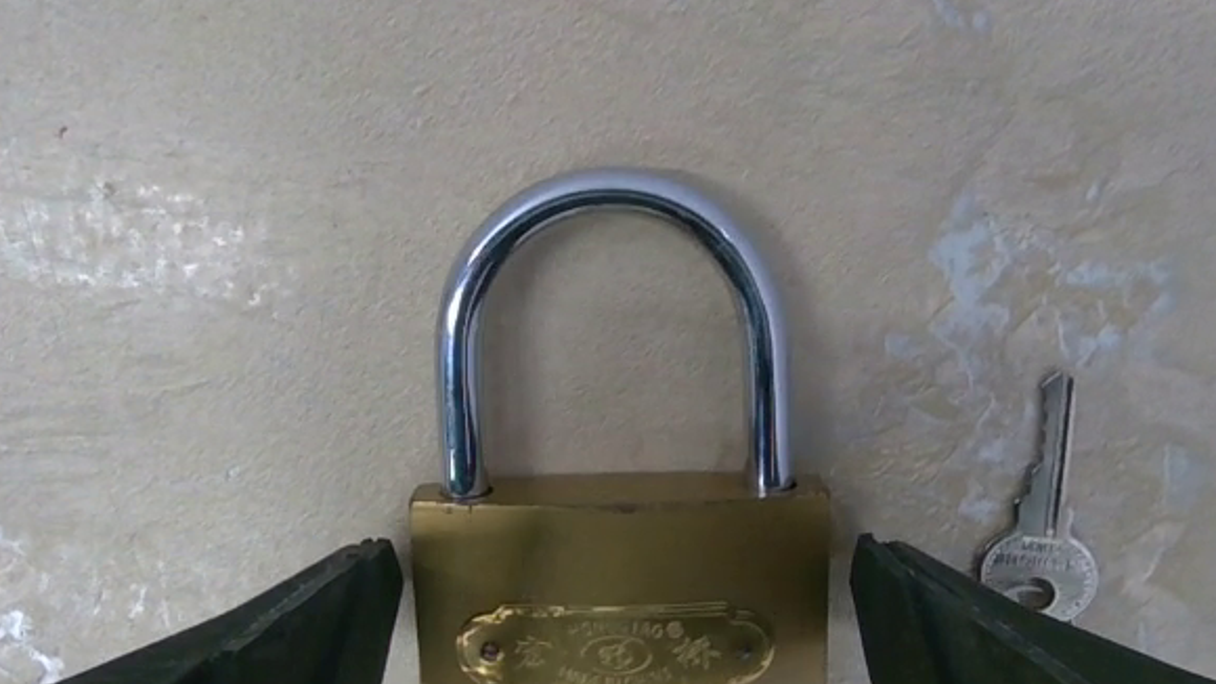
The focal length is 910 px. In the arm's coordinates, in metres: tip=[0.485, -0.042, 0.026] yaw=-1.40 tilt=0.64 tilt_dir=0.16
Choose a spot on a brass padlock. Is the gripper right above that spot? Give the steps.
Brass padlock: at (619, 588)
Spot straight below the gripper: (624, 581)
Offset right in the picture ≈ -0.001 m
Offset up in the picture ≈ 0.001 m
Picture right, in the arm's axes = (cos(yaw), sin(yaw)) = (cos(-1.40), sin(-1.40)) = (0.170, -0.985)
Picture up, in the arm's axes = (-sin(yaw), cos(yaw)) = (0.985, 0.170)
Move = offset right · picture right + offset up · picture up = -0.001 · (0.170, -0.985) + 0.001 · (0.985, 0.170) = (0.001, 0.001) m
Target = tip + move = (0.485, -0.042) + (0.001, 0.001) = (0.486, -0.041) m
Distance to move = √(0.001² + 0.001²) = 0.001 m
Lined up (within 0.02 m)? 0.001 < 0.02, so yes
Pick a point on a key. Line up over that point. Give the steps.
Key: at (1038, 567)
Spot straight below the gripper: (624, 581)
Offset right in the picture ≈ 0.073 m
Offset up in the picture ≈ -0.002 m
Picture right, in the arm's axes = (cos(yaw), sin(yaw)) = (cos(-1.40), sin(-1.40)) = (0.170, -0.985)
Picture up, in the arm's axes = (-sin(yaw), cos(yaw)) = (0.985, 0.170)
Move = offset right · picture right + offset up · picture up = 0.073 · (0.170, -0.985) + (-0.002) · (0.985, 0.170) = (0.010, -0.072) m
Target = tip + move = (0.485, -0.042) + (0.010, -0.072) = (0.495, -0.114) m
Distance to move = √(0.010² + (-0.072)²) = 0.073 m
Lined up already (within 0.02 m)? 0.073 ≥ 0.02, so no
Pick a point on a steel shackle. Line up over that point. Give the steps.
Steel shackle: at (632, 189)
Spot straight below the gripper: (624, 581)
Offset right in the picture ≈ 0.002 m
Offset up in the picture ≈ 0.063 m
Picture right, in the arm's axes = (cos(yaw), sin(yaw)) = (cos(-1.40), sin(-1.40)) = (0.170, -0.985)
Picture up, in the arm's axes = (-sin(yaw), cos(yaw)) = (0.985, 0.170)
Move = offset right · picture right + offset up · picture up = 0.002 · (0.170, -0.985) + 0.063 · (0.985, 0.170) = (0.062, 0.009) m
Target = tip + move = (0.485, -0.042) + (0.062, 0.009) = (0.547, -0.033) m
Distance to move = √(0.062² + 0.009²) = 0.063 m
Lined up already (within 0.02 m)? 0.063 ≥ 0.02, so no
